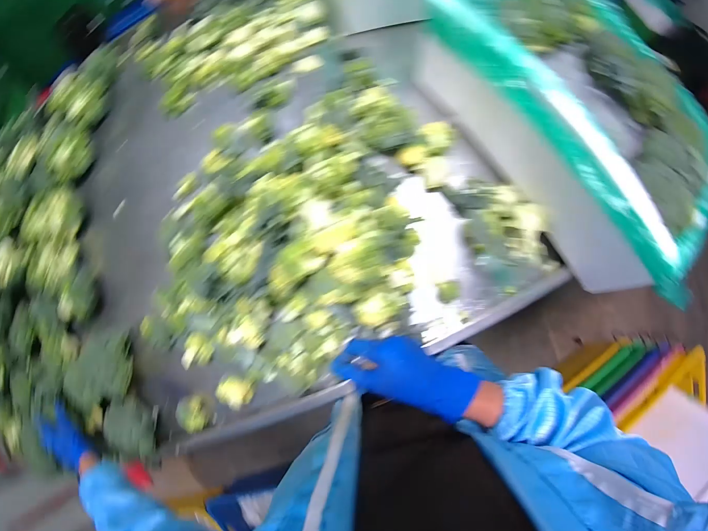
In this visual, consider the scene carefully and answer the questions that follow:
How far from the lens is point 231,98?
22.42 inches

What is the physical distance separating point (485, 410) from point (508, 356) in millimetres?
1424

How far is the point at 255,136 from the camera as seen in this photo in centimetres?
52.9

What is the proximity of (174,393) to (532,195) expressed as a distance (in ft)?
2.536

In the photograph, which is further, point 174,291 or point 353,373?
point 174,291

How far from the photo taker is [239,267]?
1.524 ft

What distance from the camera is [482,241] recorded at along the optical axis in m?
0.478

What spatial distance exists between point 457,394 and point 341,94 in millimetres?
536

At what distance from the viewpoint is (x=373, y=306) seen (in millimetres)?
459

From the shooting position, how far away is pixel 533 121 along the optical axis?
36.0cm

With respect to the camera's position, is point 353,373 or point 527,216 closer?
point 353,373

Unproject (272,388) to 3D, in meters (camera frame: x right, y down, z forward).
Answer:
(-0.141, 0.207, 0.503)

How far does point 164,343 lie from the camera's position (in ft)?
1.641

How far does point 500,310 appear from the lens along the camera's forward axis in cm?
48.6

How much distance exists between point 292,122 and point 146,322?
1.519 ft

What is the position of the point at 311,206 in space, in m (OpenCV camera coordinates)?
(-0.059, -0.080, 0.428)

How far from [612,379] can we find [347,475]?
1.061 m

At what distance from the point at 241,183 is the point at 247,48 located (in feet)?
1.145

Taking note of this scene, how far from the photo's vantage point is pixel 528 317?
4.370ft

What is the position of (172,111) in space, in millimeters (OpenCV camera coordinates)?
(-399, -322, 547)
